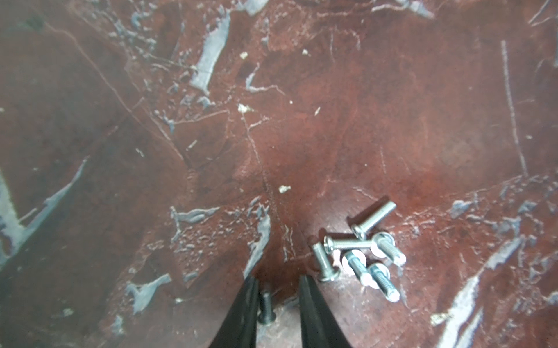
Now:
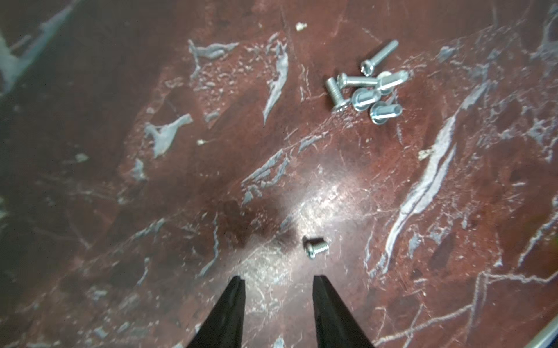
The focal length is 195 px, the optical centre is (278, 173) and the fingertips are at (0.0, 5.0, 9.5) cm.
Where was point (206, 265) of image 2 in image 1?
out of view
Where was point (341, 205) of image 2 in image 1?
out of view
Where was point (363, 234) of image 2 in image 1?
out of view
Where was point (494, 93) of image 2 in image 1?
[533, 250]
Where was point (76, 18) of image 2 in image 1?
[74, 193]
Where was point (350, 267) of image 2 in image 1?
out of view
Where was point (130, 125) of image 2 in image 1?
[112, 284]
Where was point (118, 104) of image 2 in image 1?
[102, 264]
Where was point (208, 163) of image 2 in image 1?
[185, 322]
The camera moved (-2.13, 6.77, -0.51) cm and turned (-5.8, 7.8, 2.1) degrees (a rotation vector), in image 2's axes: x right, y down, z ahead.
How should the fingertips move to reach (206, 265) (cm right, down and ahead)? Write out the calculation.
In image 1: out of view, so can't triangulate
Depth ≈ 11.3 cm
Right of the camera ≈ -4.2 cm
Down from the camera ≈ 5.0 cm
From the fingertips = (right, down, depth) − fingertips = (-4.2, 5.0, 11.3) − (0.0, 5.0, 9.5) = (-4.2, 0.0, 1.8) cm
Between the fingers? no
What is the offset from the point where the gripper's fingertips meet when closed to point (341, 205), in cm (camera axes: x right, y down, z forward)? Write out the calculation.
In image 1: out of view, so can't triangulate
Depth ≈ 11.9 cm
Right of the camera ≈ 3.9 cm
Down from the camera ≈ 1.8 cm
From the fingertips = (right, down, depth) − fingertips = (3.9, 1.8, 11.9) − (0.0, 5.0, 9.5) = (3.9, -3.2, 2.4) cm
Between the fingers? no
